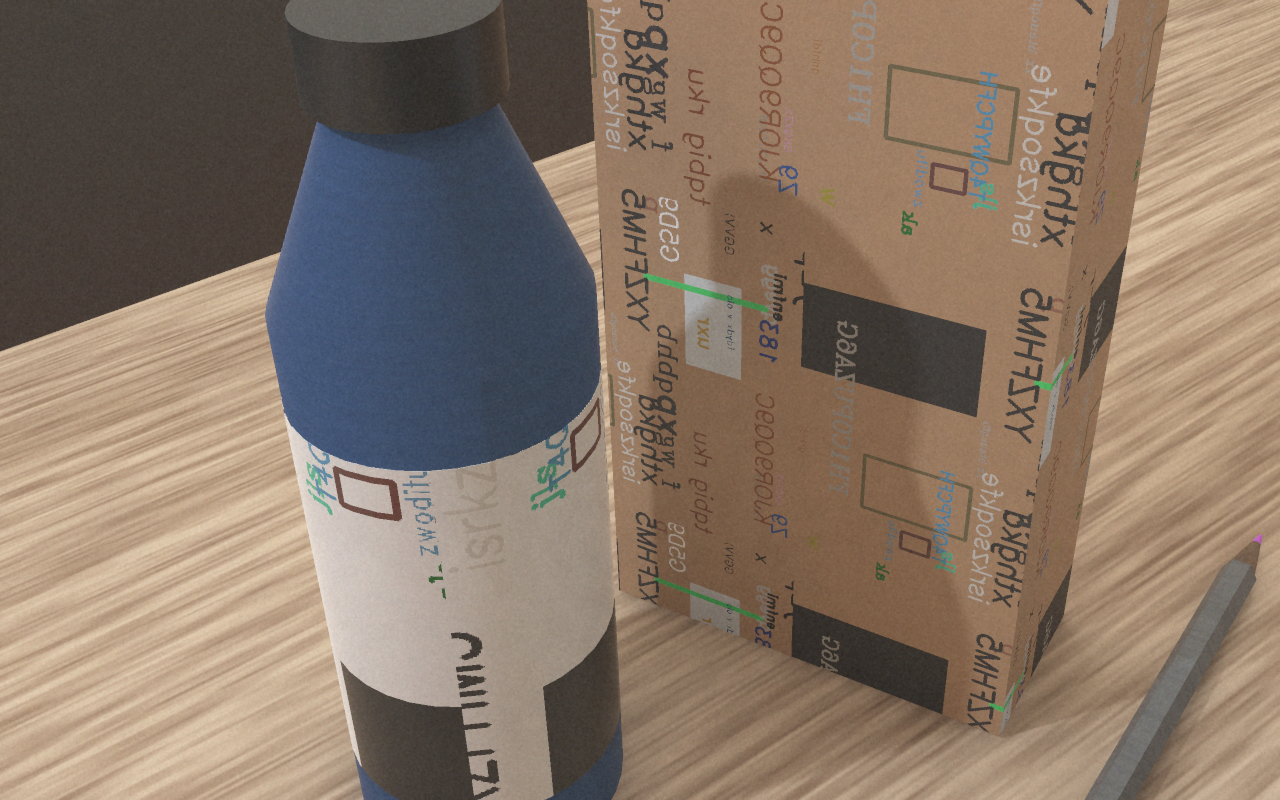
the point at [466, 1] camera range	0.21 m
the bottle located at [446, 415] distance to camera	0.22 m
less depth (the point at [579, 221] vs the point at [1098, 618])	the point at [1098, 618]
lens-to-point at [504, 197] distance	0.22 m
